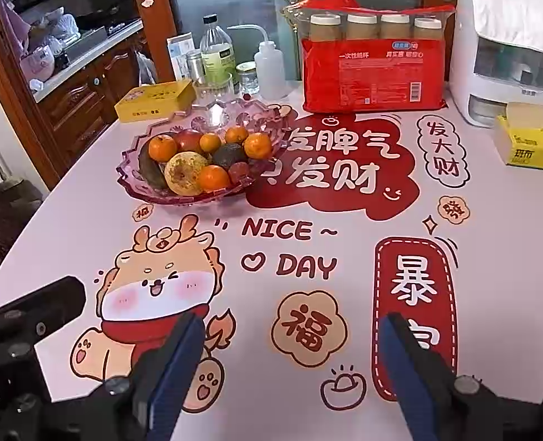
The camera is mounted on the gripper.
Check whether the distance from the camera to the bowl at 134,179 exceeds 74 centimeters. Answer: no
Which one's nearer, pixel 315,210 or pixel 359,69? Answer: pixel 315,210
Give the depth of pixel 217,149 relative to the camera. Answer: around 51.7 centimeters
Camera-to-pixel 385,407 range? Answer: around 27.5 centimeters
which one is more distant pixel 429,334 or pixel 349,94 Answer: pixel 349,94
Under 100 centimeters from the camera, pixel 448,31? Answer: yes
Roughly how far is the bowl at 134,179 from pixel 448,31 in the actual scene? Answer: around 69.8 centimeters
